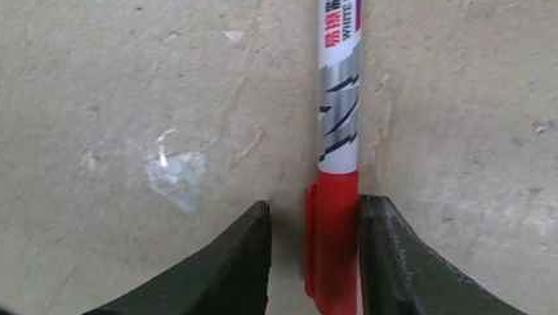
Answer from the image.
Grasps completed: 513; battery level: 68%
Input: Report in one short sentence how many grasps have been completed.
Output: 513 grasps have been completed.
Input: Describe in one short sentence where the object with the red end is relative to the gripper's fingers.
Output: It is between the two dark gripper fingers.
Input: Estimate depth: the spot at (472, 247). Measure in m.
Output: 0.152 m
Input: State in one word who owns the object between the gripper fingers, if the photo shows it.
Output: Unknown
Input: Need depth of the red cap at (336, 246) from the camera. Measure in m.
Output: 0.144 m
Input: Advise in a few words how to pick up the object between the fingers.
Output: Close the fingers gently, then lift.
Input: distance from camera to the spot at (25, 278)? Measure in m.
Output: 0.167 m
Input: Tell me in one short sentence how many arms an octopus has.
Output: An octopus has eight arms.
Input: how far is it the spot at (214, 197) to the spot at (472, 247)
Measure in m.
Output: 0.073 m
